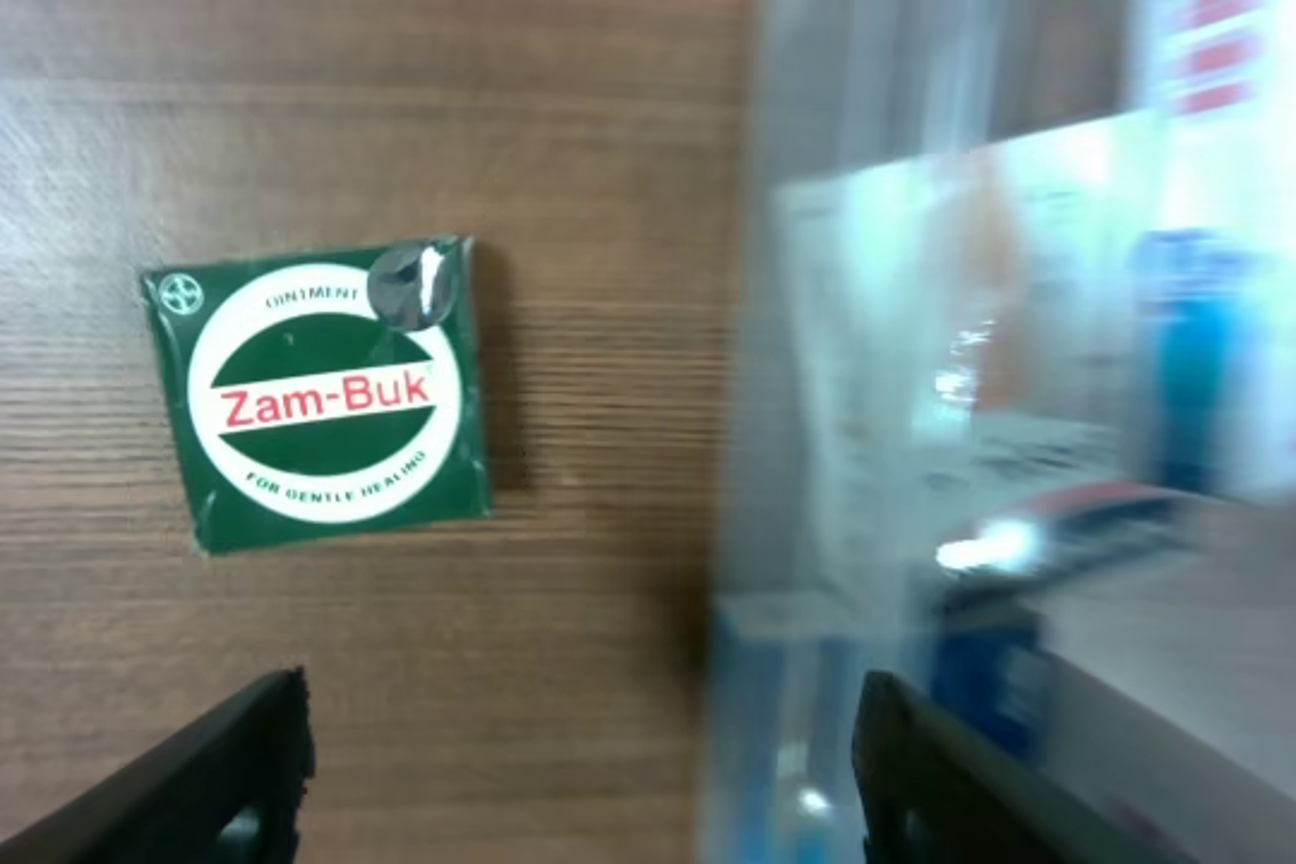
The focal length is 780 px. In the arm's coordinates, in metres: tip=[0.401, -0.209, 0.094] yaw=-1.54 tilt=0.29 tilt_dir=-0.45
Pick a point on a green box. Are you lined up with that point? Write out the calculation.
Green box: pixel (315, 339)
Where the gripper would land: (523, 481)
Offset right in the picture ~ -0.044 m
Offset up in the picture ~ 0.038 m
Picture right, in the arm's axes = (cos(yaw), sin(yaw)) = (cos(-1.54), sin(-1.54)) = (0.031, -1.000)
Picture up, in the arm's axes = (-sin(yaw), cos(yaw)) = (1.000, 0.031)
Move = offset right * picture right + offset up * picture up = -0.044 * (0.031, -1.000) + 0.038 * (1.000, 0.031) = (0.037, 0.045) m
New position = tip + move = (0.401, -0.209) + (0.037, 0.045) = (0.438, -0.164) m
Length of the move = sqrt(0.037**2 + 0.045**2) = 0.058 m
Lined up (within 0.02 m)? 0.058 >= 0.02, so no
